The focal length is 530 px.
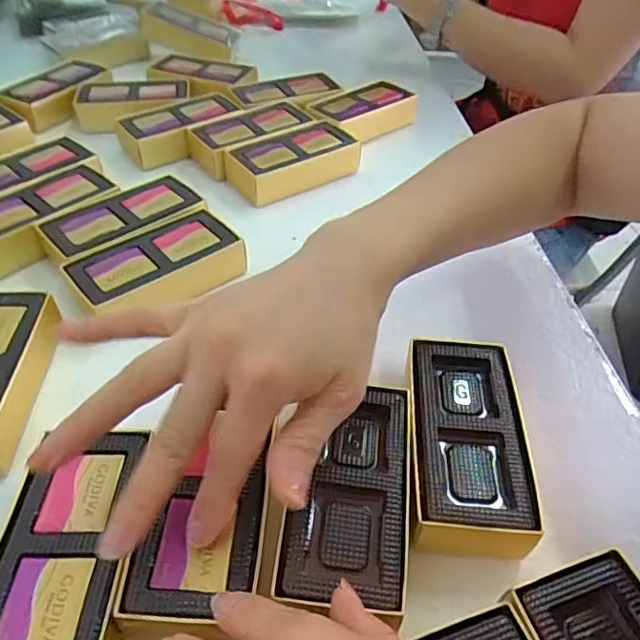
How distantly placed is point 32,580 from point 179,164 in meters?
0.385

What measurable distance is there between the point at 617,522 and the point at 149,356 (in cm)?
24.6

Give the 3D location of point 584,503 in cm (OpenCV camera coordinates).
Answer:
(13.9, 9.7, 28.0)

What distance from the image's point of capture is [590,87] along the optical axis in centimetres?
64.7

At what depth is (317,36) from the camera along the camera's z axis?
0.778m

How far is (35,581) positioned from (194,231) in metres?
0.243

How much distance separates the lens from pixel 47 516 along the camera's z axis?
240mm

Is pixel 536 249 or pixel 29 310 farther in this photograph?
pixel 536 249

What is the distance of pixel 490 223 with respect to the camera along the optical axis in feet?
1.040

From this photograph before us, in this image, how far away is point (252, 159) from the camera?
1.533 ft

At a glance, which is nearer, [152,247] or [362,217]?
[362,217]

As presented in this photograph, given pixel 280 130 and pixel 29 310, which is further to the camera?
pixel 280 130

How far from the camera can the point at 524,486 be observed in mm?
258

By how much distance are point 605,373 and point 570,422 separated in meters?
0.054

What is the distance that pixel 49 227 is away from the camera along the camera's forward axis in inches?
15.27

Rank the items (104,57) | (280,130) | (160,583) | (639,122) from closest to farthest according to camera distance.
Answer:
1. (160,583)
2. (639,122)
3. (280,130)
4. (104,57)

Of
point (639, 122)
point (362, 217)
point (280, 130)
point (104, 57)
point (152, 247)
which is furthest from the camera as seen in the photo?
point (104, 57)

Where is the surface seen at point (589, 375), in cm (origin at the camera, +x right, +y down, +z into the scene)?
(17.5, 3.6, 34.4)

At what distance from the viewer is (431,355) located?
313mm

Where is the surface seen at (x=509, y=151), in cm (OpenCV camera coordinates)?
(11.3, -10.0, 31.7)

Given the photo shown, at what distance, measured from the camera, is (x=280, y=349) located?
0.707ft

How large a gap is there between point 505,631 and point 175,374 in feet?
0.555

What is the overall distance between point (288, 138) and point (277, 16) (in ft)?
1.287
